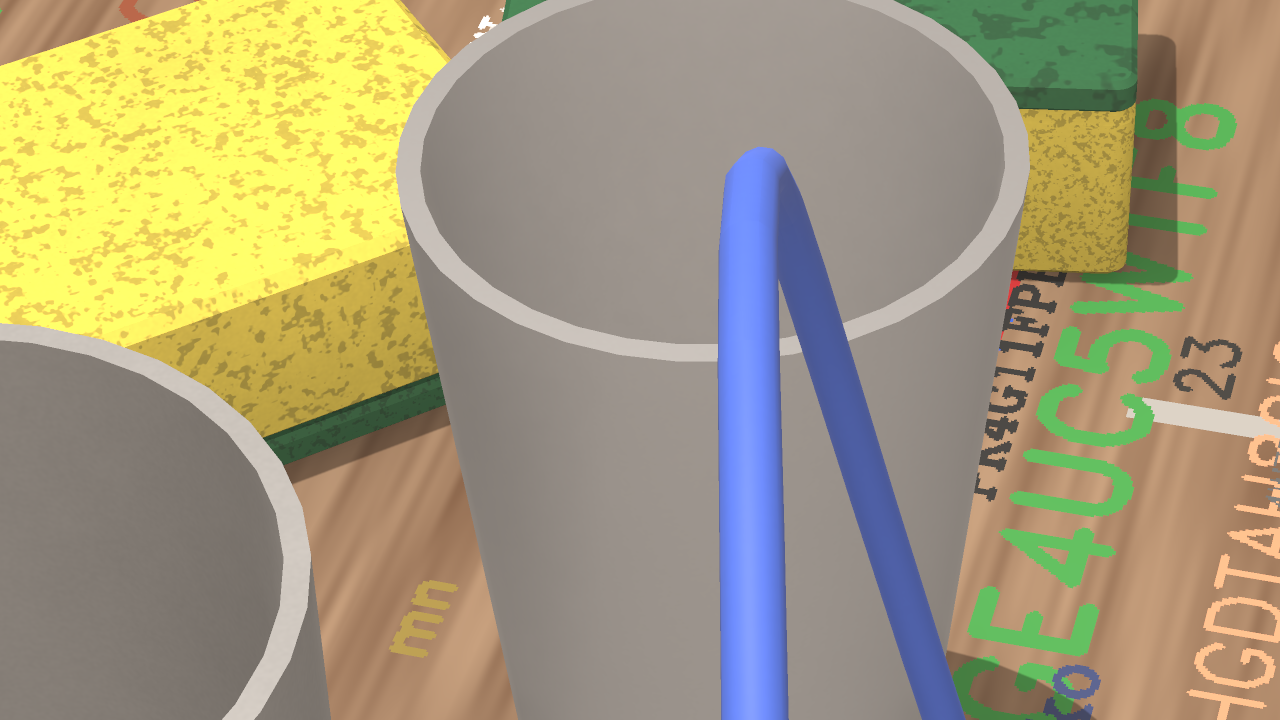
When you look at this picture and think about how far things are from the camera, which would you say is nearer, pixel column 6, row 444 or pixel column 324, row 561? Reply in plain English.
For pixel column 6, row 444 versus pixel column 324, row 561, closer to the camera is pixel column 6, row 444.
From the camera, how far is pixel column 256, row 593? Give it in mm. Reply in plain English.
The picture puts pixel column 256, row 593 at a depth of 459 mm.
distance camera pixel column 535, row 640
Give it in mm. Reply in plain English.
The distance between the lens and pixel column 535, row 640 is 503 mm.
Hey, which is nearer the camera, pixel column 39, row 351 or pixel column 390, row 502? Reply in plain English.
Depth-wise, of pixel column 39, row 351 and pixel column 390, row 502, the nearer is pixel column 39, row 351.
